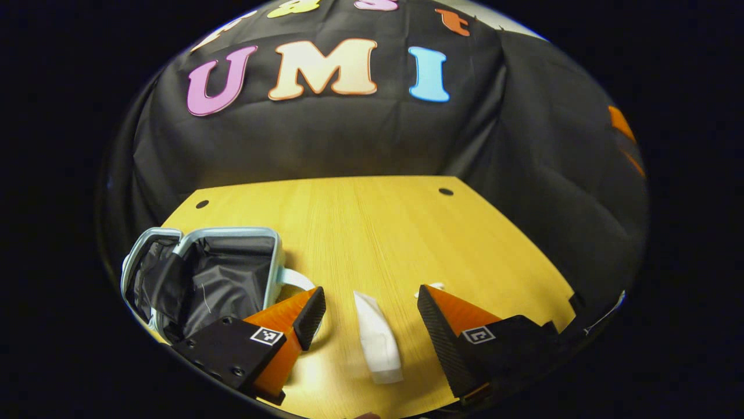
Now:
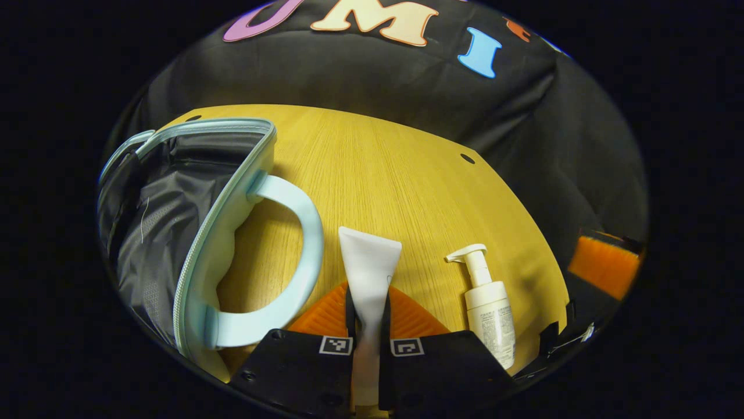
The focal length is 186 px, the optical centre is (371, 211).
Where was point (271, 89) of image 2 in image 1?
[260, 168]
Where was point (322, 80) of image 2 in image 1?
[300, 152]
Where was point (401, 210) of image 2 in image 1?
[380, 269]
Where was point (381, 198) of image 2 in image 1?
[364, 263]
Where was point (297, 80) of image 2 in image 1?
[279, 157]
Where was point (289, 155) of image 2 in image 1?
[293, 242]
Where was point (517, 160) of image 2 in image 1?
[498, 170]
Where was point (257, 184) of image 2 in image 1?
[280, 276]
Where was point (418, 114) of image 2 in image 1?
[393, 161]
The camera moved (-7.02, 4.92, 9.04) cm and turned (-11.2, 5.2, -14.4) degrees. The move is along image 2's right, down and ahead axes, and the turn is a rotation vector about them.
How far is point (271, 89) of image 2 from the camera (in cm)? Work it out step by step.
Same point in image 1: (260, 168)
Lens distortion: too large to triangulate
Depth by eye: about 39.8 cm
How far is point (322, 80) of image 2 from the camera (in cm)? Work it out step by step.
Same point in image 1: (300, 152)
Lens distortion: too large to triangulate
Depth by eye: about 40.7 cm
